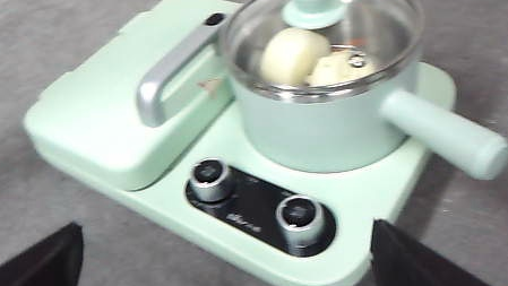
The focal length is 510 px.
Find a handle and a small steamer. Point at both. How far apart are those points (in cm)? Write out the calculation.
Handle: at (444, 131), depth ≈ 34.2 cm
Small steamer: at (324, 118), depth ≈ 37.0 cm
Difference in the image plane ≈ 7.5 cm
Depth difference = 37.0 - 34.2 = 2.8 cm
Straight-line distance = √(difference in the image plane² + depth difference²) = √(7.5² + 2.8²) = 8.0 cm
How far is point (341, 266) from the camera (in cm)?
35.5
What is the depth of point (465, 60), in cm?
55.6
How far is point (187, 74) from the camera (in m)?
0.464
